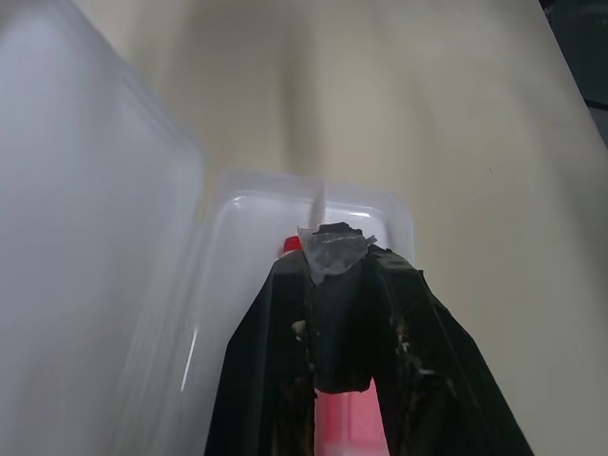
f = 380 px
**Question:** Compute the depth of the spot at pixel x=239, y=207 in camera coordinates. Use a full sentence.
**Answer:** The picture puts the spot at pixel x=239, y=207 at a depth of 16.4 cm.

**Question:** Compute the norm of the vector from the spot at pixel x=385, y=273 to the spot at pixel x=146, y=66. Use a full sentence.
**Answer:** A string stretched from the spot at pixel x=385, y=273 to the spot at pixel x=146, y=66 would measure 19.3 cm.

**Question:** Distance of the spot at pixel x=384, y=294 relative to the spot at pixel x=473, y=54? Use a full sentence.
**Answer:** Taking depth into account, the spot at pixel x=473, y=54 and the spot at pixel x=384, y=294 are 22.8 cm apart.

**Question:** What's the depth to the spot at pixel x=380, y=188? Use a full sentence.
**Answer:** The spot at pixel x=380, y=188 is at a depth of 17.7 cm.

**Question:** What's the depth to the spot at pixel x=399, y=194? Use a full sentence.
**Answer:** The estimated depth of the spot at pixel x=399, y=194 from the camera is 17.7 cm.

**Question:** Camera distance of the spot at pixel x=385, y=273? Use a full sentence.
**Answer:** In this image, the depth of the spot at pixel x=385, y=273 is roughly 7.4 cm.

